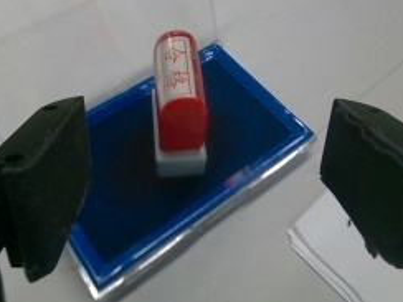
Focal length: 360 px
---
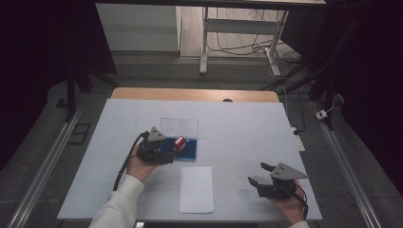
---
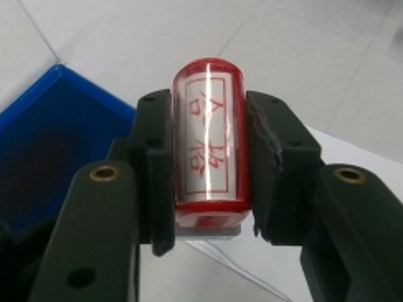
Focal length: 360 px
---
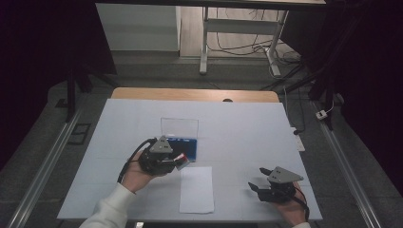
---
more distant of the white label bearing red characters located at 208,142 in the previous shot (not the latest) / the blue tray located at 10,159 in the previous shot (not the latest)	blue tray
